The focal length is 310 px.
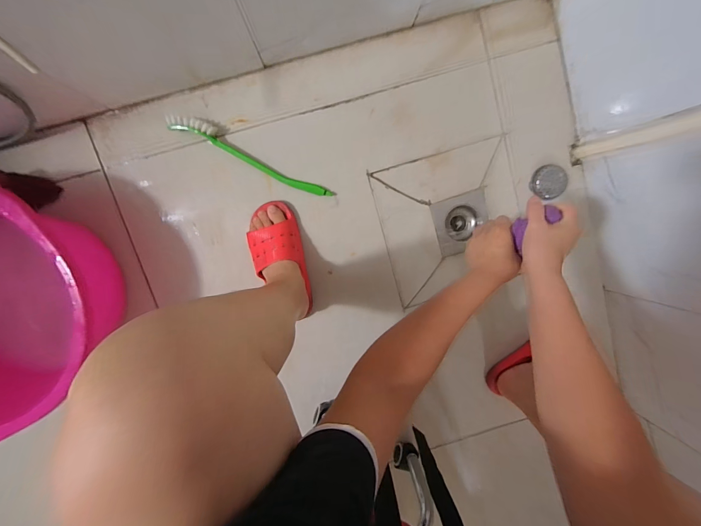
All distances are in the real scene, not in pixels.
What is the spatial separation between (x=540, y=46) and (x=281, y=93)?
0.540 m

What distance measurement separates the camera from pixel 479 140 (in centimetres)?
66.8

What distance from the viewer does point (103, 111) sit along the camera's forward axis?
600 millimetres

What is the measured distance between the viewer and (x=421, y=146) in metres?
0.658

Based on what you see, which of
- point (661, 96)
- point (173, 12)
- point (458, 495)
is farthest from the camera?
point (458, 495)

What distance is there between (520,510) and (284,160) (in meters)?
0.964

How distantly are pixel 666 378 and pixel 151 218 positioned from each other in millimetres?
1112

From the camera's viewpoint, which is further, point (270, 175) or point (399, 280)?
point (399, 280)

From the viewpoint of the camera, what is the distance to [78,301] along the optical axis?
1.533 feet

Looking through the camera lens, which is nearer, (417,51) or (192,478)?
(192,478)

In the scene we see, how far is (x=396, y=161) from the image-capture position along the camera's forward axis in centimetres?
65.6

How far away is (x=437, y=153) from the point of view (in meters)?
0.663

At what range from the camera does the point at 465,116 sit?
0.663 m

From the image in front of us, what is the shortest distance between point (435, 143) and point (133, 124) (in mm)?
610

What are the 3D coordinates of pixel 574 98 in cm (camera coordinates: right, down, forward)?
(49.0, -36.2, 67.7)

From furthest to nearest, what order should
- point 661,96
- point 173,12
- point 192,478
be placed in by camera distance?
point 661,96 > point 173,12 > point 192,478

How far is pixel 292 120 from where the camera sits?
25.10 inches

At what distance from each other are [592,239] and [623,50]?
14.59 inches

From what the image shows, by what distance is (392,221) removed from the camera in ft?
2.210

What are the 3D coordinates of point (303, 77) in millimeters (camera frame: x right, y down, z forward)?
(-93, -370, 620)

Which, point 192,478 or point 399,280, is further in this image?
point 399,280

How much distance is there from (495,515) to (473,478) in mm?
82

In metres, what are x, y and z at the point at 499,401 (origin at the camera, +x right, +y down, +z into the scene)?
(0.385, 0.355, 0.796)
